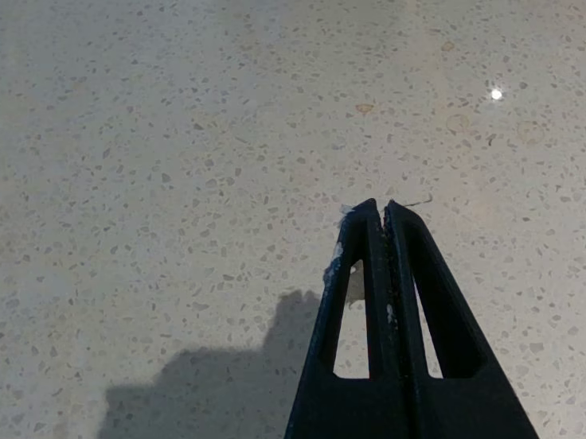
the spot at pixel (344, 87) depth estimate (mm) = 273
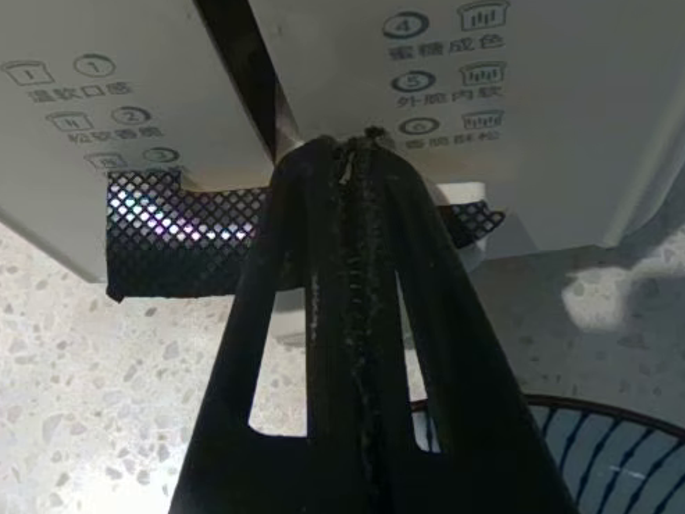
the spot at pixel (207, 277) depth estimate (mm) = 145
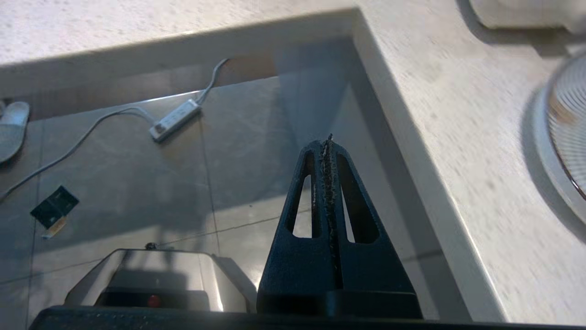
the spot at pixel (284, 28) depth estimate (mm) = 277
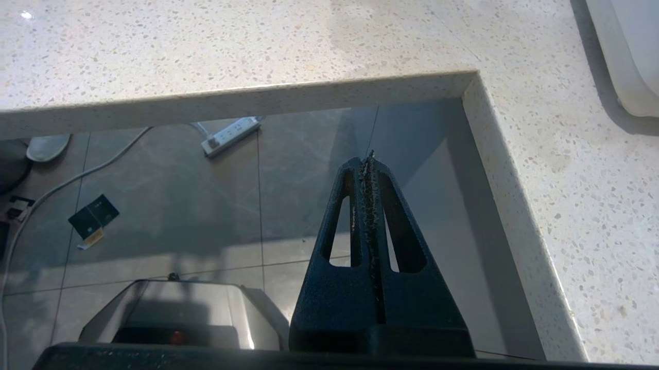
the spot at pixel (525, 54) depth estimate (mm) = 283
